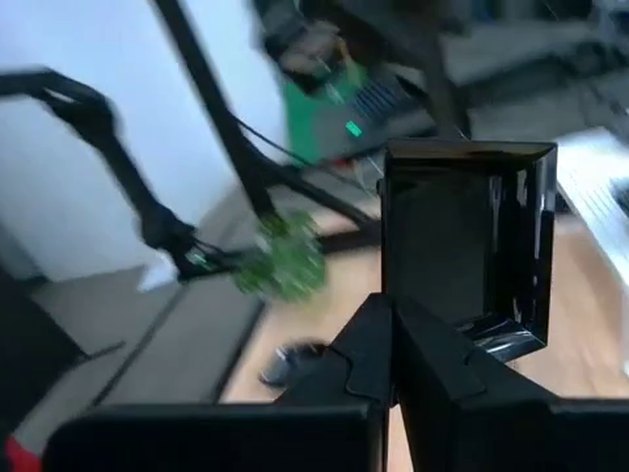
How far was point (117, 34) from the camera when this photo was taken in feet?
9.383

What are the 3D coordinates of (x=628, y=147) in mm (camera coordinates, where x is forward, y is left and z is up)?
(509, -406, 115)

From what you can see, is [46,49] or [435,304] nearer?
[435,304]

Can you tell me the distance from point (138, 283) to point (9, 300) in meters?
0.959

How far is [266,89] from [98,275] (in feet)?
6.844

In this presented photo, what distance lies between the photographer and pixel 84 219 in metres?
3.472

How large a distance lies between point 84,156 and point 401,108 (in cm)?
276.3

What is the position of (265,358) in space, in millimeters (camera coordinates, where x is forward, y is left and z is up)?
(661, 73, -188)

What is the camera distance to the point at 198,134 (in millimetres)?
3189

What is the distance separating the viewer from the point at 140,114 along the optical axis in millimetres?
3106

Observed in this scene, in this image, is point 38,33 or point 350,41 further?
point 38,33

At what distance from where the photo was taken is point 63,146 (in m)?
3.195

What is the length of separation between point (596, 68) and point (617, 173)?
3.277m

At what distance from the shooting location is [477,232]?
5.17 inches

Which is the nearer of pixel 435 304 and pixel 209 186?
pixel 435 304

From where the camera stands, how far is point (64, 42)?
2.895 metres

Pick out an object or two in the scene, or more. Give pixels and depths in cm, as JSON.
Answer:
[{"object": "square mini plate", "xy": [467, 243], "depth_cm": 13.1}]

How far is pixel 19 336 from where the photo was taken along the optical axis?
7.752ft
